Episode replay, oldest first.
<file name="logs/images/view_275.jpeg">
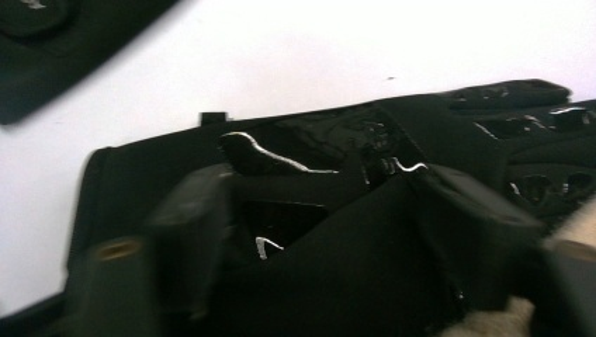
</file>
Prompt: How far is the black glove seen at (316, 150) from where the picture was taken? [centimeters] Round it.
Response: 11 centimetres

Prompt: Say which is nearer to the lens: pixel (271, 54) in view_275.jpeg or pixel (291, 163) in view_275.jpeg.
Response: Pixel (291, 163) in view_275.jpeg

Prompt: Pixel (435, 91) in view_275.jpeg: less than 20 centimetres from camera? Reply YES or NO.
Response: YES

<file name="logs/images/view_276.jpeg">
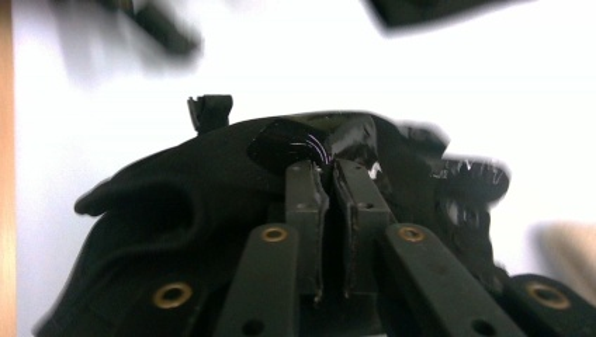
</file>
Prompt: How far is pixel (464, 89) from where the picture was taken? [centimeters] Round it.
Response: 21 centimetres

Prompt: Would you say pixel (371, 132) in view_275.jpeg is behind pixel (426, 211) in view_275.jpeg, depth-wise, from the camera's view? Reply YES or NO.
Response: YES

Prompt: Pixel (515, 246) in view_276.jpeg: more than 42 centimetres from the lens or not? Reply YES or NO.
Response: NO

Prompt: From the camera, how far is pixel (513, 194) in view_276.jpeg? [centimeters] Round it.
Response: 18 centimetres

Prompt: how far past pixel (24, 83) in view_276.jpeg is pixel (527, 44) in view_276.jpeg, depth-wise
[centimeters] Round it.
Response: 7 centimetres

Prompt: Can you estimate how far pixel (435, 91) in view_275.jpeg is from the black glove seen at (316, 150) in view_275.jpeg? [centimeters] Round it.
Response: 7 centimetres

